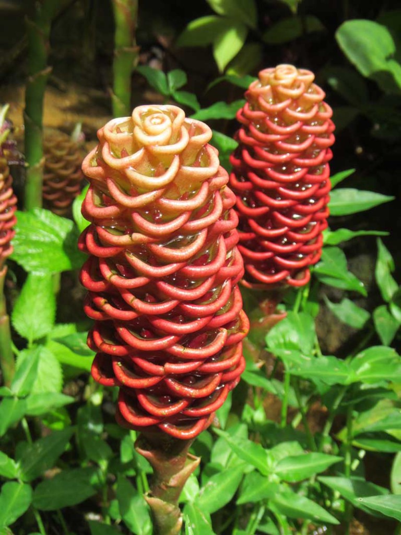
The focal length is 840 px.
> Depth estimate for the red bract spiral at (163, 271), please.
a) 43.1 cm b) 299.9 cm c) 157.0 cm d) 82.2 cm
a
> Estimate the green leaf at (46, 242)'s real width, not how big it looks in the image.
a) 2.7 cm b) 1.5 cm c) 5.0 cm
c
> is the red bract spiral at (163, 271) thinner than 20 cm across
a) Yes b) No
a
> Range to the green leaf at (46, 242)?
a) 19.7 cm b) 35.8 cm c) 65.2 cm d) 118.7 cm
c
